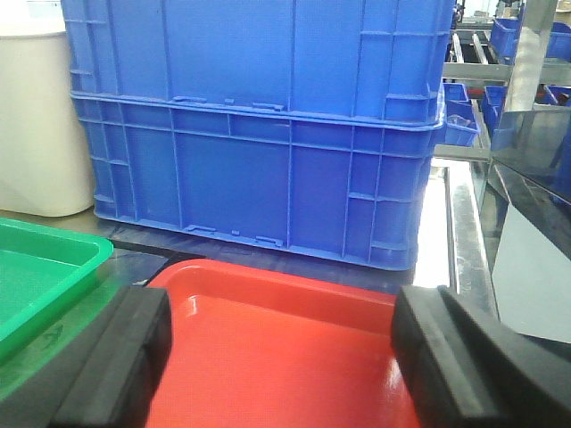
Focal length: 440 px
**Question:** Has the spot at (131,123) got more than 22 centimeters of space between it and the camera?
**Answer:** Yes.

**Question:** What's the 3D distance the spot at (99,93) to the spot at (459,397)? In centimeters, please. Number only.
**Answer:** 51.6

**Question:** As seen in the photo, which lies farther from the camera: the spot at (445,338) or the spot at (22,299)?
**Answer:** spot at (22,299)

**Question:** Range to the spot at (169,87)? In centimeters, please. Number only.
**Answer:** 47.7

**Question:** Please report the distance between the lens and the spot at (99,93). In centimeters, please. Number only.
**Answer:** 50.5

**Question:** Tell me if the spot at (459,397) is nearer to the camera than 15 centimeters.
**Answer:** Yes.

**Question:** Depth reading at the spot at (22,293)? In centimeters, please. Number only.
**Answer:** 43.4

